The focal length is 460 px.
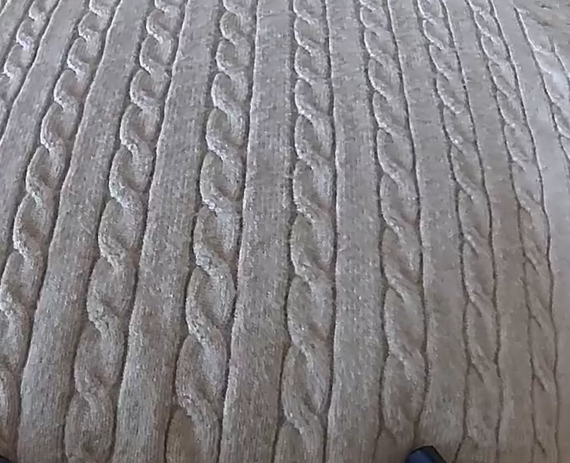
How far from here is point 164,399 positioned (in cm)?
10.1

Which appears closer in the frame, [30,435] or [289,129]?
[30,435]

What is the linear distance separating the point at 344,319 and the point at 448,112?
0.284ft

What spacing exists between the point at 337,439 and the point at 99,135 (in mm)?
107

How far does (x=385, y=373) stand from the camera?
0.367 ft

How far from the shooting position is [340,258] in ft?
0.406

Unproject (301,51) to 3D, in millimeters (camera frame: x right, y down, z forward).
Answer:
(7, -63, 155)

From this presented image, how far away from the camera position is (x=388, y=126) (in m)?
0.147

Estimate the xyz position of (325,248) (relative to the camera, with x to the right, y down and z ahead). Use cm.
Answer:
(1.1, 0.4, 12.4)

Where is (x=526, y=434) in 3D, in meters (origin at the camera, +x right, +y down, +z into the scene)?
(0.073, 0.054, 0.113)

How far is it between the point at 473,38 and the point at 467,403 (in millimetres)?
146

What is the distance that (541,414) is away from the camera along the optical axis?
0.381 ft

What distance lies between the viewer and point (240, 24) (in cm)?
15.6

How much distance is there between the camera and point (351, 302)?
0.118 meters

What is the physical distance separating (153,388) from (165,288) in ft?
0.081

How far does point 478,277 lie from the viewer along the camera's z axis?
12.9 cm

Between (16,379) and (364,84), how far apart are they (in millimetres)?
139

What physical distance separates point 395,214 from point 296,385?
2.25 inches

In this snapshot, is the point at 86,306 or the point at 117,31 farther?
the point at 117,31

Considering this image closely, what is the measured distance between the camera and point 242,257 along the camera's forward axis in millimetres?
118

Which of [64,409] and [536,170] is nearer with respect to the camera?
[64,409]
